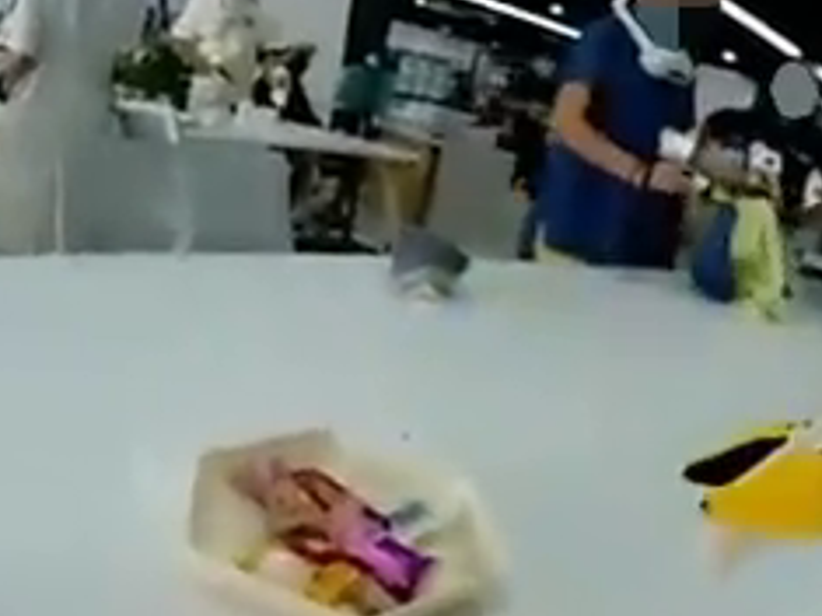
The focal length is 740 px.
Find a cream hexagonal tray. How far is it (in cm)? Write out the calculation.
Position in the image: (456, 596)
Edges: (195, 494), (498, 591)
Span in pixels = √((498 − 195)² + (591 − 494)²) = 318 px
Real span ≈ 21.2 cm
Distance = focal length × real span / span in pixels = 740 × 21.2 / 318 = 49.3 cm
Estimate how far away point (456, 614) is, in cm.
46.0
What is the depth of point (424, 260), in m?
1.206
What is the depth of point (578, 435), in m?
0.786
